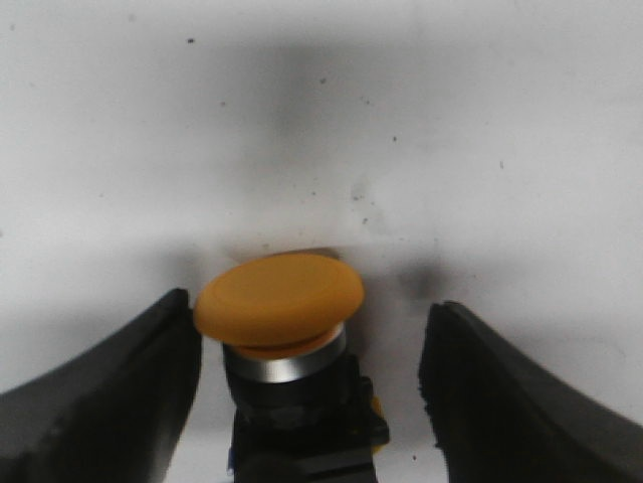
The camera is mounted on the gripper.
> is the camera less than 6 cm away from the spot at pixel (171, 455)
Write 1 for yes and 0 for no.
0
> Find the distance between the spot at pixel (506, 129) and the spot at pixel (21, 149). I need it in centimeters.
11.9
> The spot at pixel (21, 149) — depth in centimeters?
11.7
> Tell me the distance between the camera and the spot at pixel (200, 79). I need it in centimeters.
11.8
> Camera-to-spot at pixel (506, 129) range in centimeters?
12.8
